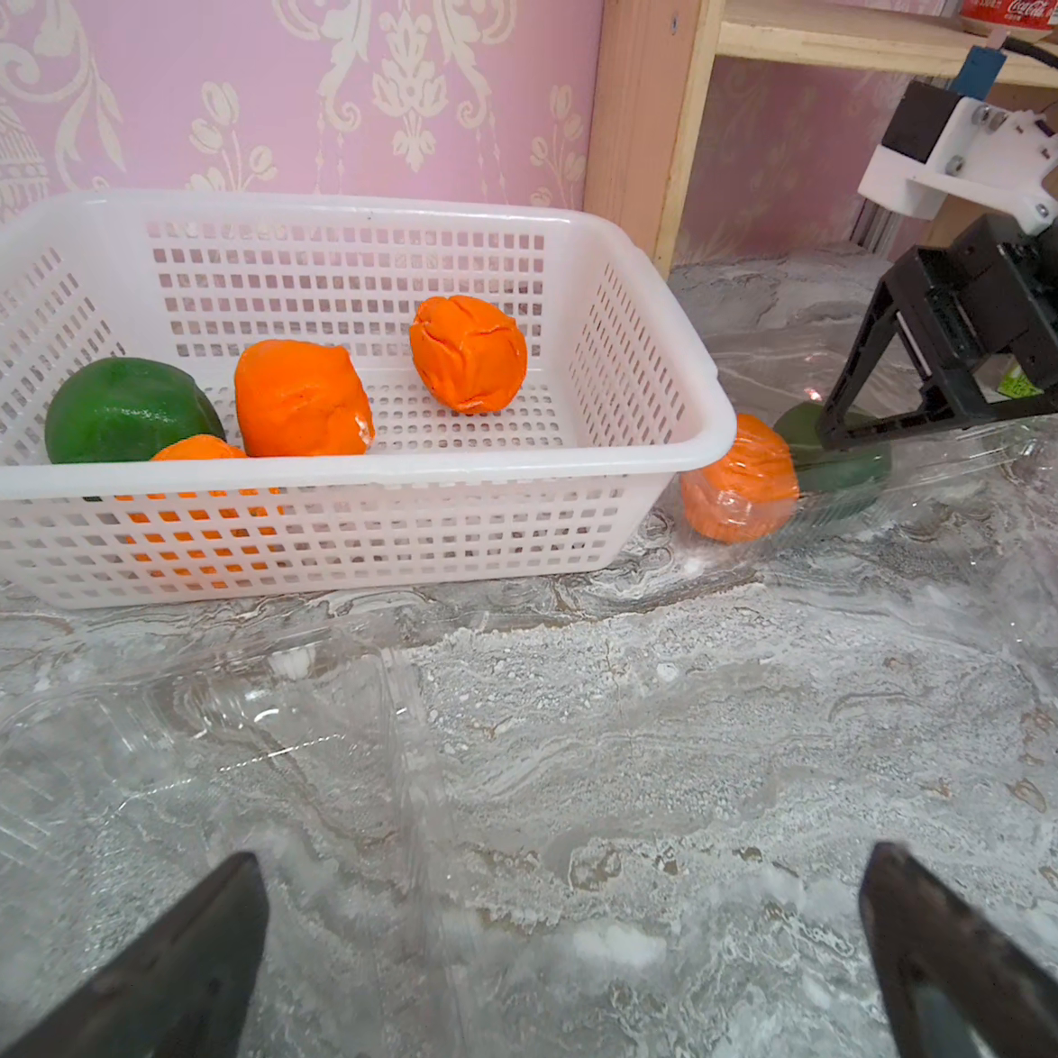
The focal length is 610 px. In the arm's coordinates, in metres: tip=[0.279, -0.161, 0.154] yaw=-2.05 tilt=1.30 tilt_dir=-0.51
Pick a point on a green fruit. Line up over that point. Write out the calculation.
Green fruit: pixel (125, 407)
Going straight down, the gripper lands at: (515, 1057)
Offset right in the picture ≈ -0.203 m
Offset up in the picture ≈ 0.212 m
Picture right, in the arm's axes = (cos(yaw), sin(yaw)) = (cos(-2.05), sin(-2.05)) = (-0.461, -0.887)
Picture up, in the arm's axes = (-sin(yaw), cos(yaw)) = (0.887, -0.461)
Move = offset right × picture right + offset up × picture up = -0.203 × (-0.461, -0.887) + 0.212 × (0.887, -0.461) = (0.282, 0.082) m
Goal = tip + move = (0.279, -0.161) + (0.282, 0.082) = (0.561, -0.079) m
Distance to move = √(0.282² + 0.082²) = 0.294 m
Already lined up (within 0.02 m)? 0.294 ≥ 0.02, so no
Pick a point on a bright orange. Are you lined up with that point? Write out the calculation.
Bright orange: pixel (468, 343)
Going straight down, the gripper lands at: (515, 1057)
Offset right in the picture ≈ -0.054 m
Offset up in the picture ≈ 0.320 m
Picture right, in the arm's axes = (cos(yaw), sin(yaw)) = (cos(-2.05), sin(-2.05)) = (-0.461, -0.887)
Picture up, in the arm's axes = (-sin(yaw), cos(yaw)) = (0.887, -0.461)
Move = offset right × picture right + offset up × picture up = -0.054 × (-0.461, -0.887) + 0.320 × (0.887, -0.461) = (0.309, -0.100) m
Goal = tip + move = (0.279, -0.161) + (0.309, -0.100) = (0.588, -0.261) m
Distance to move = √(0.309² + (-0.100)²) = 0.325 m
Lined up (within 0.02 m)? 0.325 ≥ 0.02, so no
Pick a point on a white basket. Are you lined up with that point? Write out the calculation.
White basket: pixel (168, 276)
Going straight down, the gripper lands at: (515, 1057)
Offset right in the picture ≈ -0.247 m
Offset up in the picture ≈ 0.349 m
Picture right, in the arm's axes = (cos(yaw), sin(yaw)) = (cos(-2.05), sin(-2.05)) = (-0.461, -0.887)
Picture up, in the arm's axes = (-sin(yaw), cos(yaw)) = (0.887, -0.461)
Move = offset right × picture right + offset up × picture up = -0.247 × (-0.461, -0.887) + 0.349 × (0.887, -0.461) = (0.423, 0.058) m
Goal = tip + move = (0.279, -0.161) + (0.423, 0.058) = (0.702, -0.103) m
Distance to move = √(0.423² + 0.058²) = 0.427 m
Lined up (within 0.02 m)? 0.427 ≥ 0.02, so no
